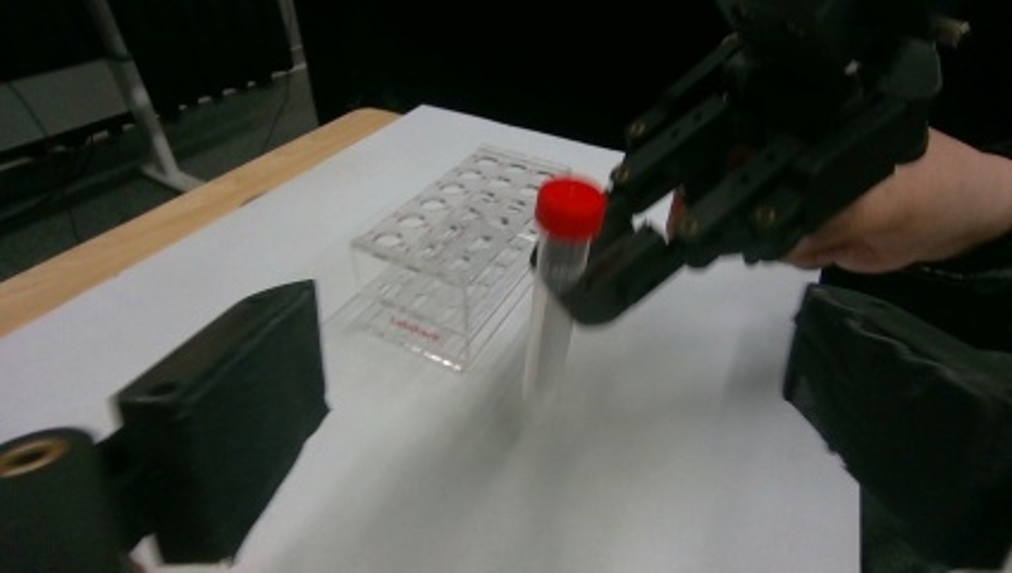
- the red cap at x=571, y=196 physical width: 20 millimeters.
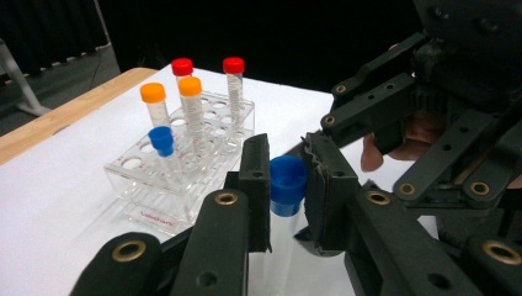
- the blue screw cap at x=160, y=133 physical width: 15 millimeters.
